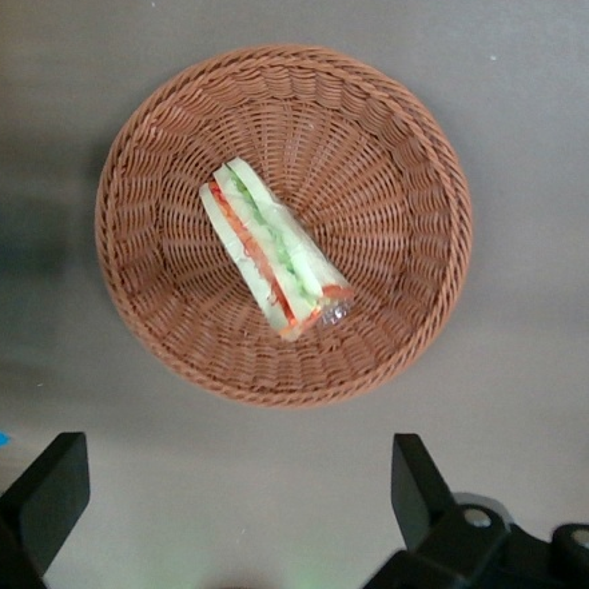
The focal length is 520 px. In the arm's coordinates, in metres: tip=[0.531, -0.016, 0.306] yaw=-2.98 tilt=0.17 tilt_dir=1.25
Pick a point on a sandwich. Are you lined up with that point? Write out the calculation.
Sandwich: at (271, 253)
Spot straight below the gripper: (287, 256)
Offset right in the image ≈ -0.011 m
Offset up in the image ≈ 0.001 m
Image right, in the arm's axes = (cos(yaw), sin(yaw)) = (cos(-2.98), sin(-2.98)) = (-0.987, -0.161)
Image up, in the arm's axes = (-sin(yaw), cos(yaw)) = (0.161, -0.987)
Move = offset right * image right + offset up * image up = -0.011 * (-0.987, -0.161) + 0.001 * (0.161, -0.987) = (0.011, 0.001) m
Goal = tip + move = (0.531, -0.016) + (0.011, 0.001) = (0.542, -0.015) m
Length of the move = sqrt(0.011^2 + 0.001^2) = 0.011 m
Lined up (within 0.02 m)? 0.011 < 0.02, so yes
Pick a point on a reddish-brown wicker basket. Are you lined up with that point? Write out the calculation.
Reddish-brown wicker basket: at (413, 217)
Spot straight below the gripper: (287, 256)
Offset right in the image ≈ 0.100 m
Offset up in the image ≈ 0.009 m
Image right, in the arm's axes = (cos(yaw), sin(yaw)) = (cos(-2.98), sin(-2.98)) = (-0.987, -0.161)
Image up, in the arm's axes = (-sin(yaw), cos(yaw)) = (0.161, -0.987)
Move = offset right * image right + offset up * image up = 0.100 * (-0.987, -0.161) + 0.009 * (0.161, -0.987) = (-0.097, -0.025) m
Goal = tip + move = (0.531, -0.016) + (-0.097, -0.025) = (0.434, -0.041) m
Length of the move = sqrt((-0.097)^2 + (-0.025)^2) = 0.100 m
Lined up (within 0.02 m)? 0.100 >= 0.02, so no
